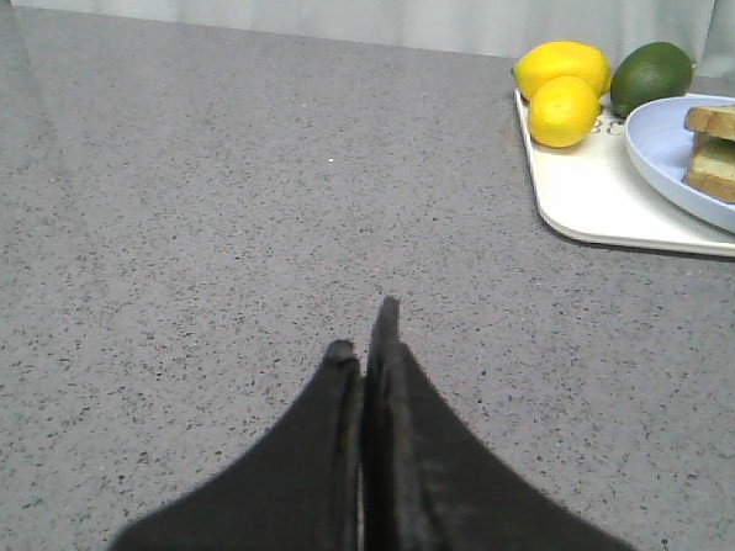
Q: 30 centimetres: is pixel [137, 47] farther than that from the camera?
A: yep
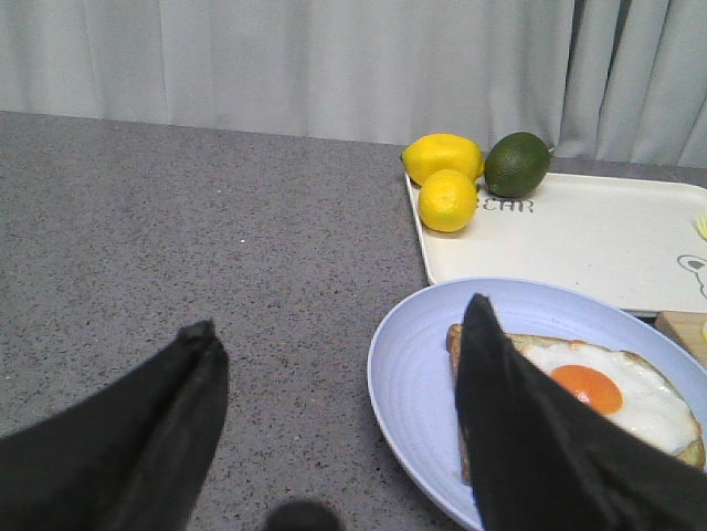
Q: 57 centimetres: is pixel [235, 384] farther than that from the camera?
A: nope
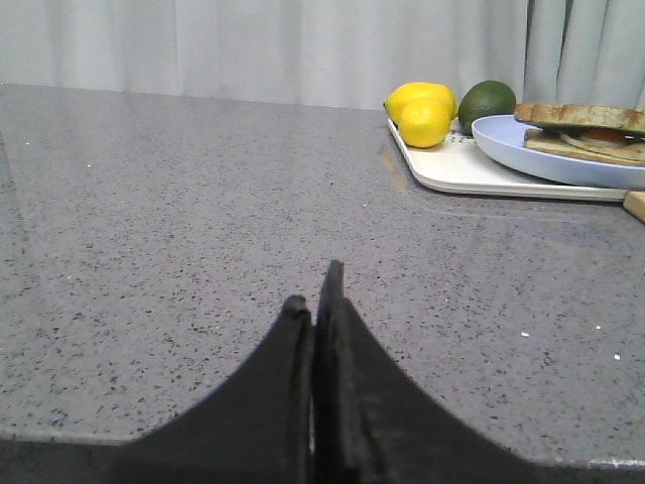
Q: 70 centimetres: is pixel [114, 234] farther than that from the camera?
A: nope
